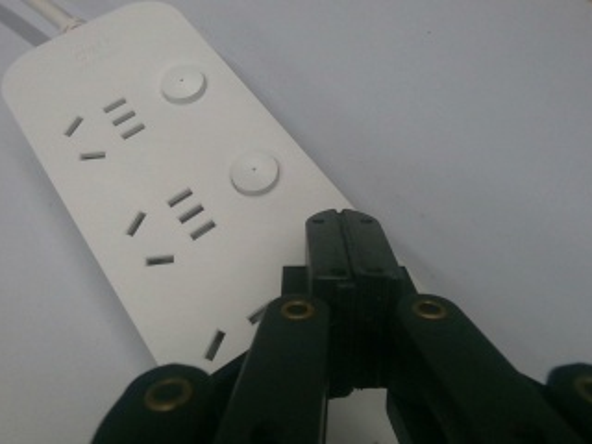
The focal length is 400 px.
Input: Say the depth of the surface at (41,269).
a: 9 centimetres b: 6 centimetres c: 4 centimetres d: 14 centimetres
Output: d: 14 centimetres
Input: Say the depth of the surface at (585,124).
a: 17 centimetres b: 31 centimetres
Output: a: 17 centimetres
Input: Say the depth of the surface at (34,37).
a: 18 centimetres b: 11 centimetres
Output: a: 18 centimetres
